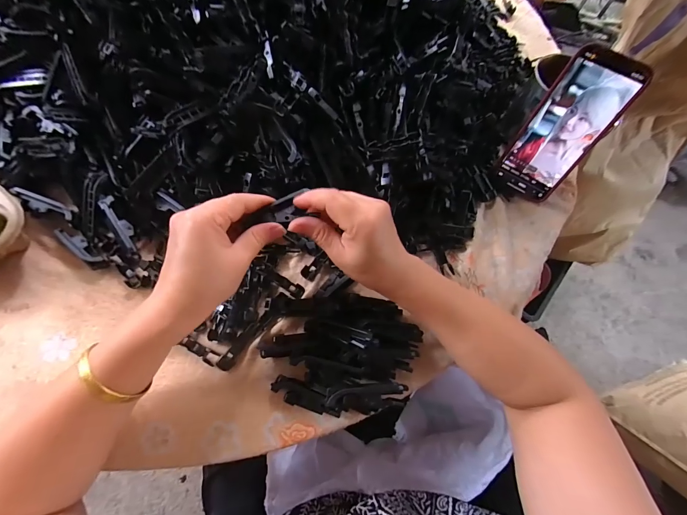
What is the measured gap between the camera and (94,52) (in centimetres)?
32.6

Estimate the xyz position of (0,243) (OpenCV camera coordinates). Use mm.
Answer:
(-336, -13, 294)

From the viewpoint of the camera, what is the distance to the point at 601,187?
53.0cm

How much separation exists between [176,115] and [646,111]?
0.716 meters

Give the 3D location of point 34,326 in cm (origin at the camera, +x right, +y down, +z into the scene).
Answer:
(-31.8, 7.1, 30.9)

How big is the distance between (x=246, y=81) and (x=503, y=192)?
33.0cm

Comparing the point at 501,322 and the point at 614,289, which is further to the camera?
the point at 614,289

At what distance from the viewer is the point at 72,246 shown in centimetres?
32.8

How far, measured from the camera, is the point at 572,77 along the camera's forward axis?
31.5 cm

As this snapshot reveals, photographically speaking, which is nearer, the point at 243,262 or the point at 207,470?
the point at 243,262

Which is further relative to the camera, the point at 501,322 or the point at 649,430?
the point at 649,430

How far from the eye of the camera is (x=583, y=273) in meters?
1.039

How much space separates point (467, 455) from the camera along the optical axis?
0.441 m

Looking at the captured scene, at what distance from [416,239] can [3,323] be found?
444 millimetres

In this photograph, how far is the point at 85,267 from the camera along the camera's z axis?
330 mm

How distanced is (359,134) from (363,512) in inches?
14.95

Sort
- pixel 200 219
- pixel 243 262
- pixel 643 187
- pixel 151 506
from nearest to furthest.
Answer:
pixel 200 219 < pixel 243 262 < pixel 643 187 < pixel 151 506

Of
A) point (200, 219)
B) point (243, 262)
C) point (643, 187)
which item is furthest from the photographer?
point (643, 187)

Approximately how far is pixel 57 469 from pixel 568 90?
0.561 metres

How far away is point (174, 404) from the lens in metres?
0.292

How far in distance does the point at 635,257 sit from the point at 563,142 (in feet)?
3.227

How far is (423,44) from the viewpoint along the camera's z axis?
0.331 meters

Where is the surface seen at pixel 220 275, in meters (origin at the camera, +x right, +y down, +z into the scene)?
(-0.095, 0.014, 0.232)
